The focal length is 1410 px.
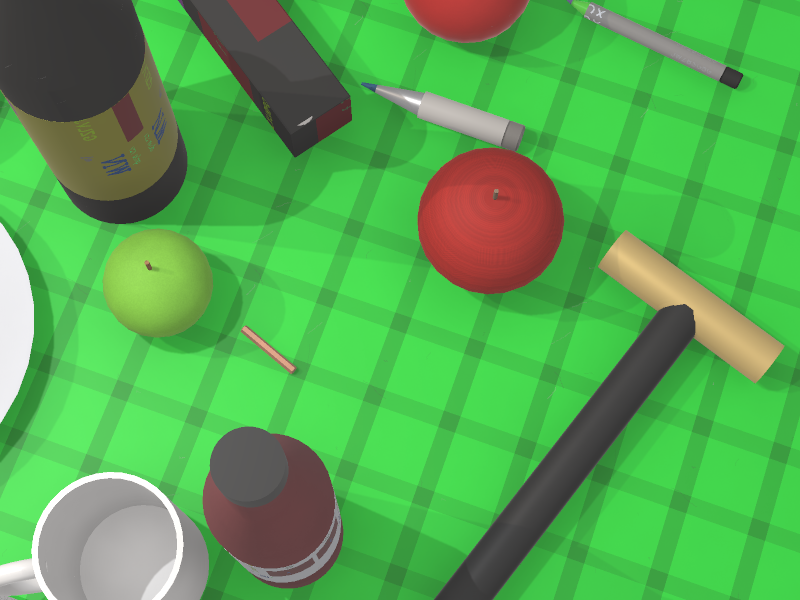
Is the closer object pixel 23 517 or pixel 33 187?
pixel 23 517

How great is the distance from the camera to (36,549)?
68.0cm

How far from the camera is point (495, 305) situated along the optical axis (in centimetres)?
81.8

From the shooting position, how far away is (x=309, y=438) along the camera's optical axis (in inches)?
31.31

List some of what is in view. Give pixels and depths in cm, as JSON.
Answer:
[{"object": "marker", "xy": [455, 116], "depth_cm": 83.3}]

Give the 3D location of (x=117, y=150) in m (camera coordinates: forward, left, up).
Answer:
(0.732, 0.147, 0.078)

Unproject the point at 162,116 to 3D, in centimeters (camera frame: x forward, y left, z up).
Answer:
(75.5, 12.7, 9.8)

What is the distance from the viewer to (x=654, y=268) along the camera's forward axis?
796mm

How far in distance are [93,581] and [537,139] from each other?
36.2 centimetres

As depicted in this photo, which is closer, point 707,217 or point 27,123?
point 27,123

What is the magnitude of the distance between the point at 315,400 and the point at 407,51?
0.735 ft

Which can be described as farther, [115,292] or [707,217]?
[707,217]

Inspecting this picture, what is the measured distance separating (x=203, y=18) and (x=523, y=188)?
22.2cm

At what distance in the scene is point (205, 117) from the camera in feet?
2.788

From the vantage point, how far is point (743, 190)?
32.99 inches

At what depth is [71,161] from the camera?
2.420 feet

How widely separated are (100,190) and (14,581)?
0.217 m

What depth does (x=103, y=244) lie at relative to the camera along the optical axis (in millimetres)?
827
